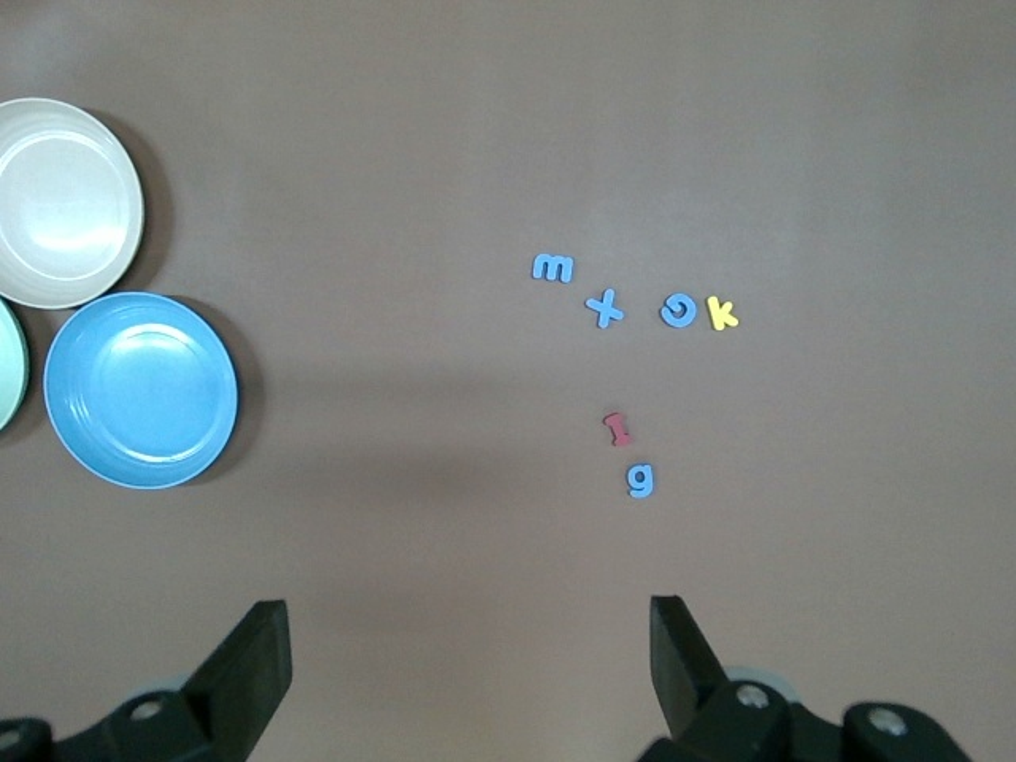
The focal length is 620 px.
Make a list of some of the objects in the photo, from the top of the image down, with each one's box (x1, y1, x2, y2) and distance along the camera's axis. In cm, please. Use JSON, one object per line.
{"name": "white plate", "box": [0, 98, 144, 308], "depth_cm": 61.2}
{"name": "blue letter", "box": [532, 254, 573, 284], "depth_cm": 59.4}
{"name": "blue letter", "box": [586, 289, 624, 329], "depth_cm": 59.3}
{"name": "blue plate", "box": [43, 292, 238, 489], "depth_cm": 62.5}
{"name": "blue letter", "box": [660, 294, 697, 329], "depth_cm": 59.0}
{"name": "yellow letter", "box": [706, 295, 740, 332], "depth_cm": 58.7}
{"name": "mint green plate", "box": [0, 300, 29, 430], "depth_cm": 62.7}
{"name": "blue letter", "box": [627, 464, 654, 498], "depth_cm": 61.2}

